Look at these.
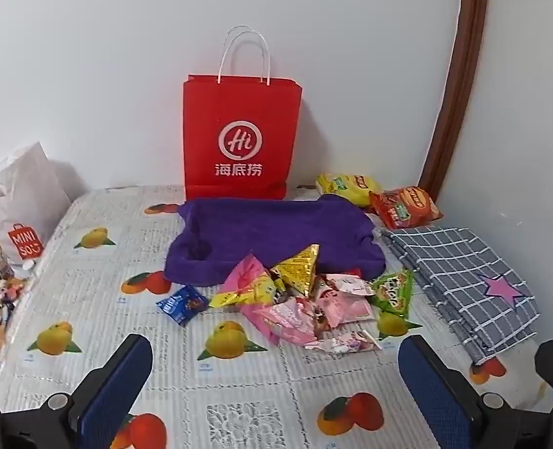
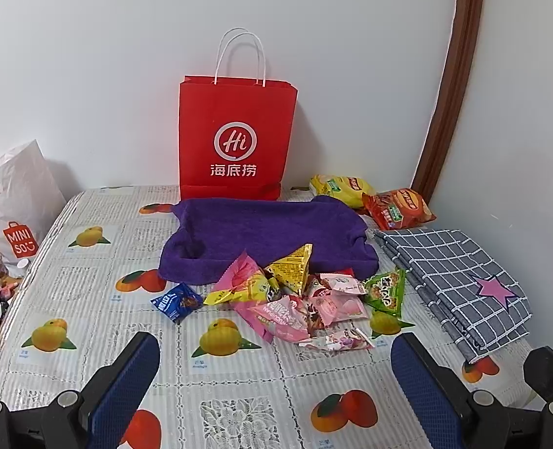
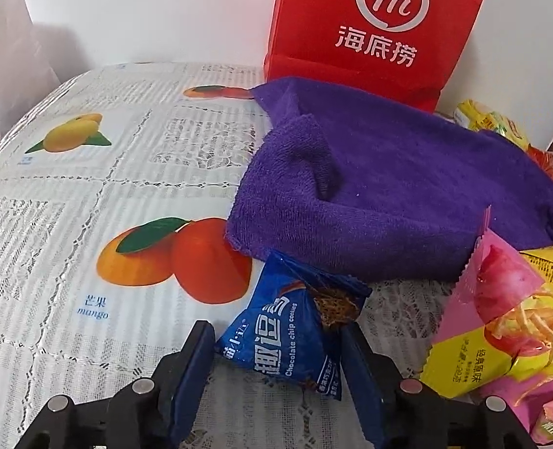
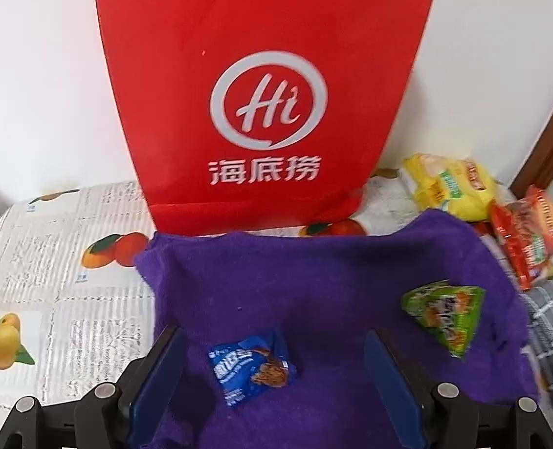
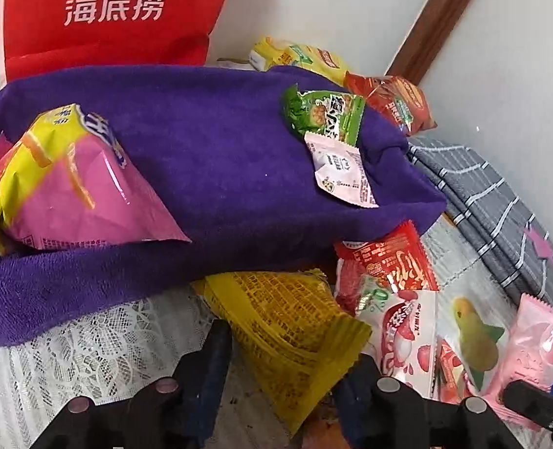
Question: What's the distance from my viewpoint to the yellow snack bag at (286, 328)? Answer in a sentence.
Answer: The photo places the yellow snack bag at (286, 328) at a depth of 99 mm.

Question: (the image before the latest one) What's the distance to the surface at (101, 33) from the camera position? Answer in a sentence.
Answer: Along the camera's viewing axis, the surface at (101, 33) is 139 mm out.

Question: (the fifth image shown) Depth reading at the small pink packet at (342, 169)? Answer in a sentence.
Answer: The small pink packet at (342, 169) has a depth from the camera of 223 mm.

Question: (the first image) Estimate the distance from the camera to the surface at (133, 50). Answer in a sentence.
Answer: The range from the camera to the surface at (133, 50) is 519 mm.

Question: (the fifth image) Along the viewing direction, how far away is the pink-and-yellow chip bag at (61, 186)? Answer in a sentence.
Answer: Measured from the camera, the pink-and-yellow chip bag at (61, 186) is 91 mm away.

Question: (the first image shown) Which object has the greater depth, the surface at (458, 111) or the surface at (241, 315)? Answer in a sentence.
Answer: Of the surface at (458, 111) and the surface at (241, 315), the more remote from the camera is the surface at (458, 111).

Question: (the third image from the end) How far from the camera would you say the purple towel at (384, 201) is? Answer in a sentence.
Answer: Looking through the camera, the purple towel at (384, 201) is about 208 mm away.

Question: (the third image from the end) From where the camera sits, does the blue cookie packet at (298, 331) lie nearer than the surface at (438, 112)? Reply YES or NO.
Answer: YES

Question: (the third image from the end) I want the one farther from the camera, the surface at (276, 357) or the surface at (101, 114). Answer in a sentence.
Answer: Between the surface at (101, 114) and the surface at (276, 357), the one that lies farther from the camera is the surface at (101, 114).

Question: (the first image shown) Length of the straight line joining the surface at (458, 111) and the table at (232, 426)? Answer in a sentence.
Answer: Going straight from the surface at (458, 111) to the table at (232, 426) covers 903 mm.

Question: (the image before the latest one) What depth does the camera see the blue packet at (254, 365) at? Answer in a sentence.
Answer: Measured from the camera, the blue packet at (254, 365) is 208 mm away.

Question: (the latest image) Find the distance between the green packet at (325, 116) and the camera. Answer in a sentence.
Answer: The camera is separated from the green packet at (325, 116) by 254 mm.

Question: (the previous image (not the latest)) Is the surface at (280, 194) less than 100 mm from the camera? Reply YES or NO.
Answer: NO

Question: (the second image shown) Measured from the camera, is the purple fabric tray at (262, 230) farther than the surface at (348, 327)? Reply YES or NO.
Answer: YES

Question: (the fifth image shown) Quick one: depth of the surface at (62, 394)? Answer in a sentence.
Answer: The surface at (62, 394) appears at a camera distance of 85 mm.

